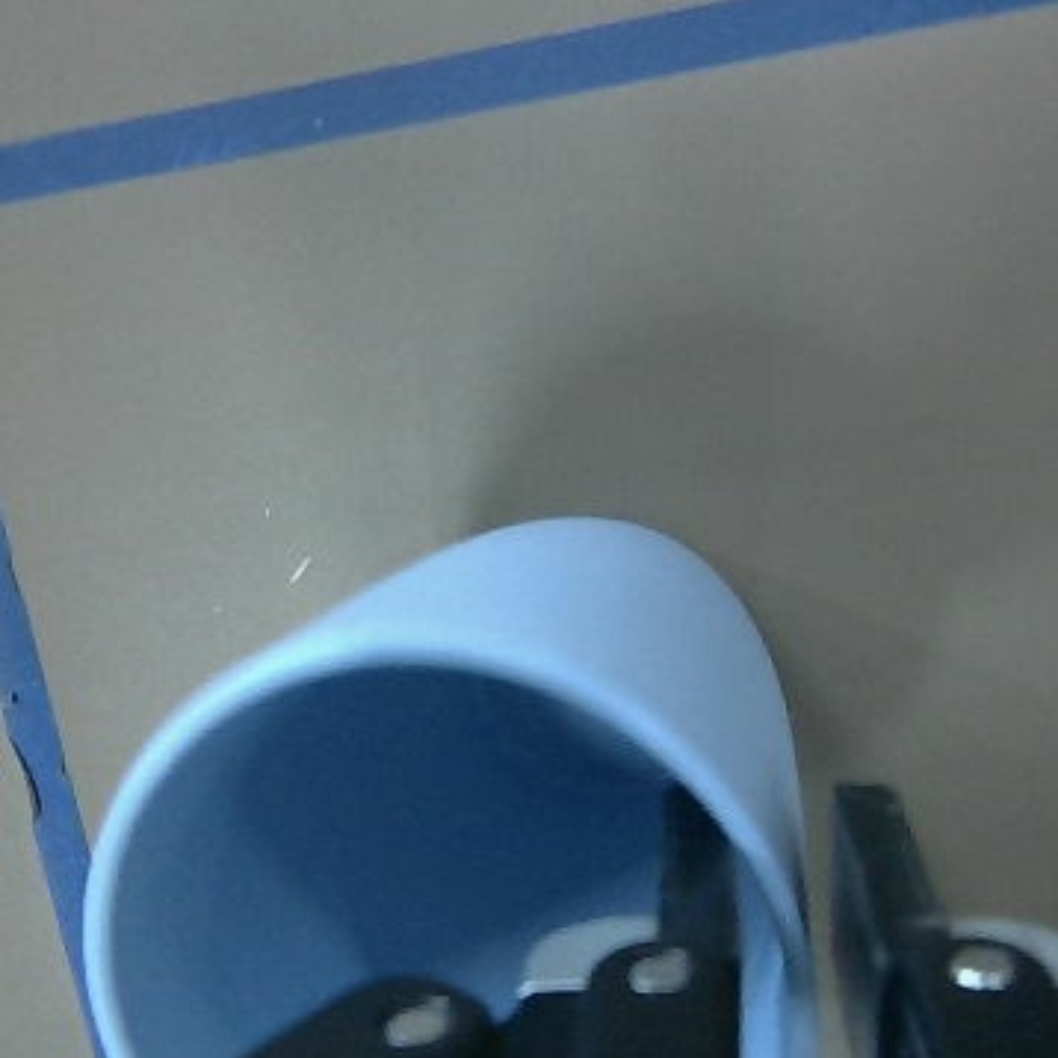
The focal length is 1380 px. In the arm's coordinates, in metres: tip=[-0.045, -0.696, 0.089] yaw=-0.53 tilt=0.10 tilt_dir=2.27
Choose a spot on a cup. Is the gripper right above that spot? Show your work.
Cup: at (415, 793)
Spot straight below the gripper: (789, 847)
Offset right in the image: about -0.062 m
Offset up in the image: about -0.012 m, ignoring height (the point only appears above the landing spot because of the viewpoint)
Image right, in the arm's axes = (cos(yaw), sin(yaw)) = (cos(-0.53), sin(-0.53)) = (0.863, -0.506)
Image up, in the arm's axes = (-sin(yaw), cos(yaw)) = (0.506, 0.863)
Move = offset right * image right + offset up * image up = -0.062 * (0.863, -0.506) + (-0.012) * (0.506, 0.863) = (-0.060, 0.021) m
New position = tip + move = (-0.045, -0.696) + (-0.060, 0.021) = (-0.105, -0.675) m
Distance to move = sqrt((-0.060)^2 + 0.021^2) = 0.064 m
Lined up (within 0.02 m)? 0.064 >= 0.02, so no
